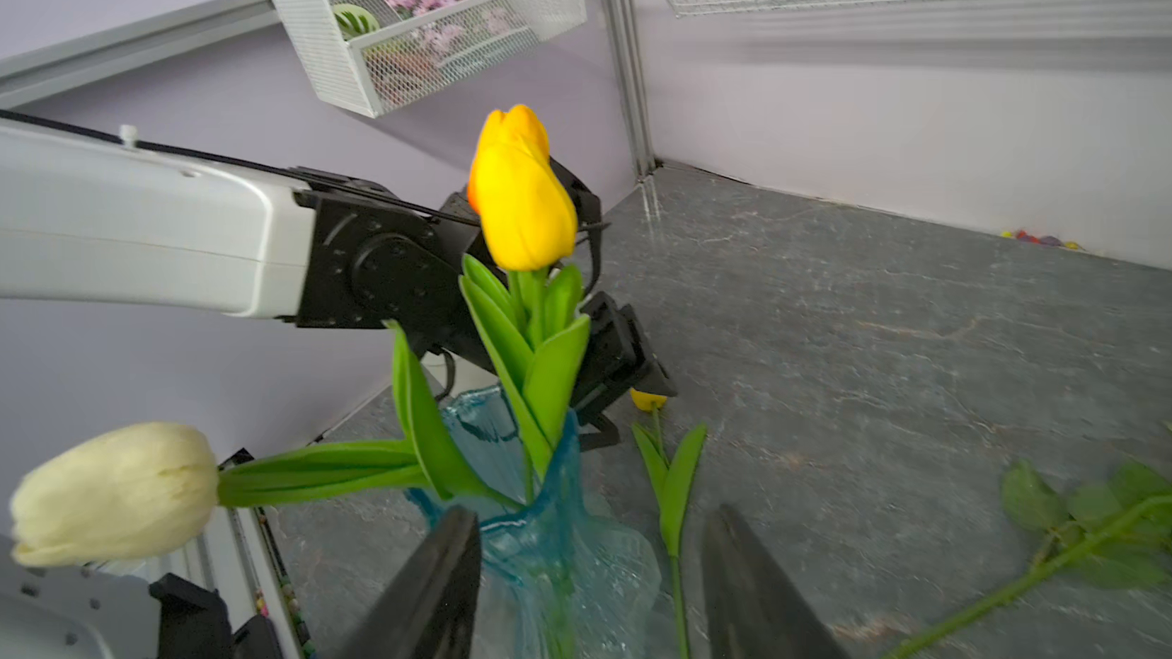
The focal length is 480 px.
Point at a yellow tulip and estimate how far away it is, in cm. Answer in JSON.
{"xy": [519, 199], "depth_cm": 16.0}
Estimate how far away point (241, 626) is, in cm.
38.5
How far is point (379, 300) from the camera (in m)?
0.20
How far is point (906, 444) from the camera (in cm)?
38.4
